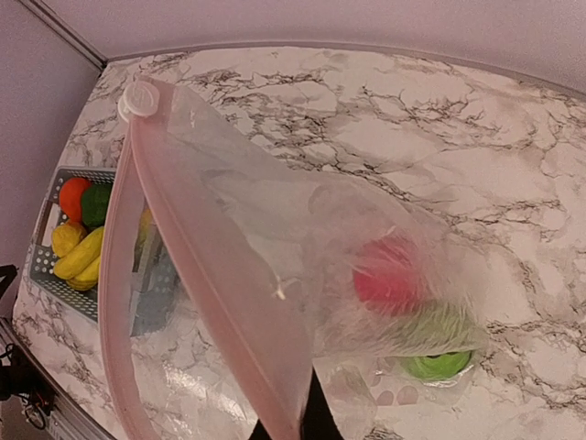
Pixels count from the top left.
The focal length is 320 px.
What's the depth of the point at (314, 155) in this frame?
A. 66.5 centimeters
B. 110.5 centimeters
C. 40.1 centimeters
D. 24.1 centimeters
C. 40.1 centimeters
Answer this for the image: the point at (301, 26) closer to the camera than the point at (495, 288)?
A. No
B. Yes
A. No
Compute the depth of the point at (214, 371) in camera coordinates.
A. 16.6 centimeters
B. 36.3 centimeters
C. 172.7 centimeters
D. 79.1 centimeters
B. 36.3 centimeters
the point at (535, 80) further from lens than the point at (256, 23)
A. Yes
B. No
B. No
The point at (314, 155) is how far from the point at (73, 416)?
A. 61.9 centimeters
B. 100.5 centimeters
A. 61.9 centimeters
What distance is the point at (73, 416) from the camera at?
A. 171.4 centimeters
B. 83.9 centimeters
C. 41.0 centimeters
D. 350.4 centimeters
C. 41.0 centimeters
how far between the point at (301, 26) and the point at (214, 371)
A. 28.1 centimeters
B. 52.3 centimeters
B. 52.3 centimeters
